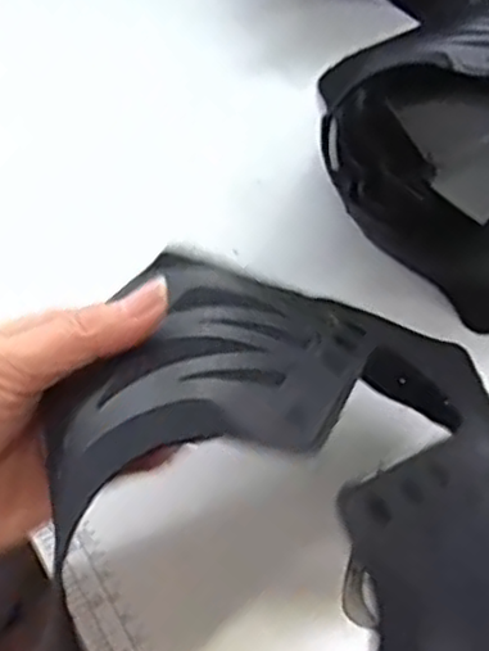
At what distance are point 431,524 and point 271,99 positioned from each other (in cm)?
30.4

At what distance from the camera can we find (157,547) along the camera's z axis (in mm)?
362

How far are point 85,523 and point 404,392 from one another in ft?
0.519

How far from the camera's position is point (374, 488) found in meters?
0.232

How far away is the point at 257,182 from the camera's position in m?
0.467

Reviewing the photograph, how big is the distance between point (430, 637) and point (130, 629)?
0.170 m

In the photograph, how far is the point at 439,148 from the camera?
47.3 centimetres

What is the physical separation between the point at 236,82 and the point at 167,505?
0.247 meters

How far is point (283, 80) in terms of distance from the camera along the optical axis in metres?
0.482

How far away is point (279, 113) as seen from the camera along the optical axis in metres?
0.476

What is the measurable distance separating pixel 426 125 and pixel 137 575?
0.289m

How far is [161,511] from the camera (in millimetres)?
368

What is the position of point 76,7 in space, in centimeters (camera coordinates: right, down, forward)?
(-9.8, -18.3, 47.4)

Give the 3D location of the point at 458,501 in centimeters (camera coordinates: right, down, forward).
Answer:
(6.3, 5.4, 25.6)

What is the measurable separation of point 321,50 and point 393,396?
0.706ft

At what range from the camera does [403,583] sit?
21.4 centimetres

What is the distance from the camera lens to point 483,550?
24.8 centimetres

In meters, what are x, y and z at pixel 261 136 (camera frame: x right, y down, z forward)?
(0.007, -0.105, 0.473)
